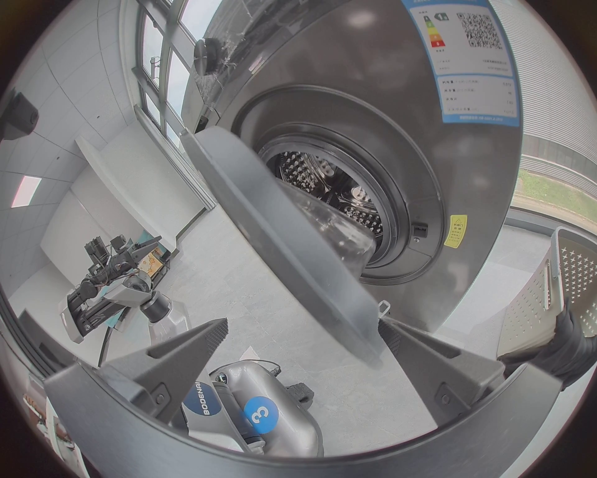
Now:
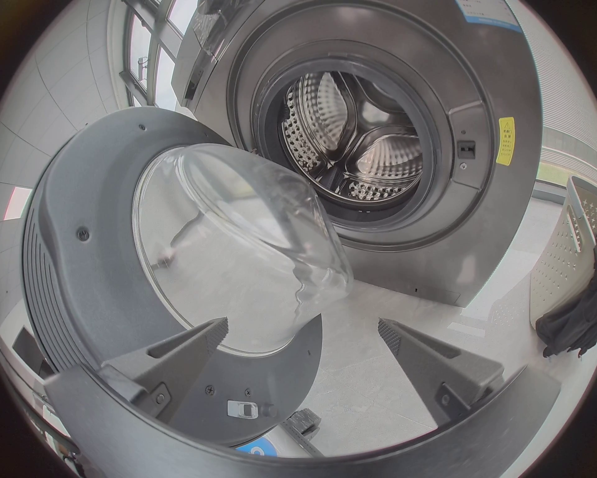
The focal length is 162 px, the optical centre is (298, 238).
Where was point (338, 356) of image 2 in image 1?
[318, 360]
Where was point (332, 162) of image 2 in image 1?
[329, 187]
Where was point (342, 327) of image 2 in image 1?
[325, 336]
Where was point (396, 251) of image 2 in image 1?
[368, 283]
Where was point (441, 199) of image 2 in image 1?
[398, 257]
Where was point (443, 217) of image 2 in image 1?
[401, 269]
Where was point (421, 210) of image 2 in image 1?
[384, 261]
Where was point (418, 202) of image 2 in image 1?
[381, 256]
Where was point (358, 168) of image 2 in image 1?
[352, 196]
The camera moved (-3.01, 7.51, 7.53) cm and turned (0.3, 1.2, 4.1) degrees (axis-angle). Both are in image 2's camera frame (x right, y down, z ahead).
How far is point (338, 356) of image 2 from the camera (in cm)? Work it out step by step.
Same point in image 1: (318, 360)
Lens distortion: too large to triangulate
Depth ≈ 43.4 cm
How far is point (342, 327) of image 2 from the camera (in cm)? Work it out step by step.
Same point in image 1: (325, 336)
Lens distortion: too large to triangulate
Depth ≈ 49.4 cm
